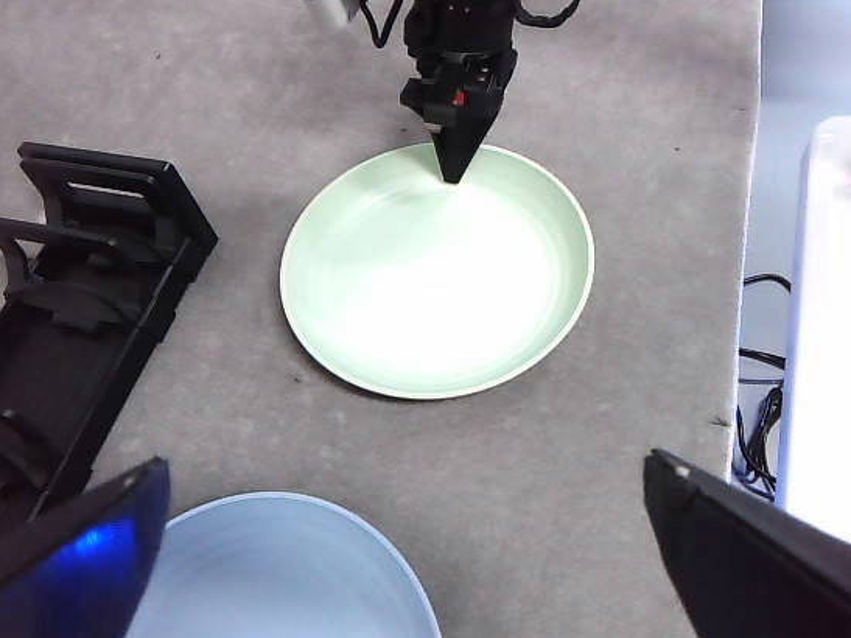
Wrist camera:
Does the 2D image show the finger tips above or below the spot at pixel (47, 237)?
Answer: below
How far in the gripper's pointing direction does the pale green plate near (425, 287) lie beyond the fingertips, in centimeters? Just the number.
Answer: 33.1
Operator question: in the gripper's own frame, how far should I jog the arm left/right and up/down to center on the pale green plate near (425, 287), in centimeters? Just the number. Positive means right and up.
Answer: +1.1, -6.2
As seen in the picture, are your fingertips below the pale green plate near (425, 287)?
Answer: yes
